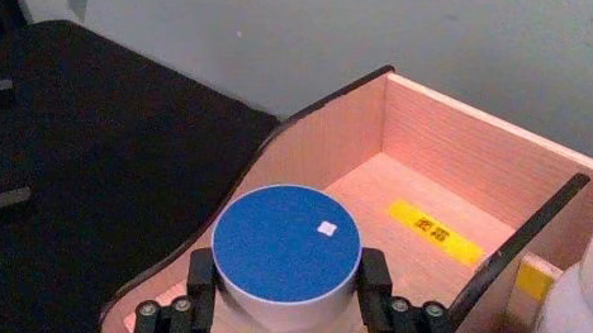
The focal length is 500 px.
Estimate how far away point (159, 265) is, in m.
0.23
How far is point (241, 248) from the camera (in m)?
0.15
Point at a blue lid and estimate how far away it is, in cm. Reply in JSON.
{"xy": [285, 242], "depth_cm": 15.4}
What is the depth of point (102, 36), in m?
0.68
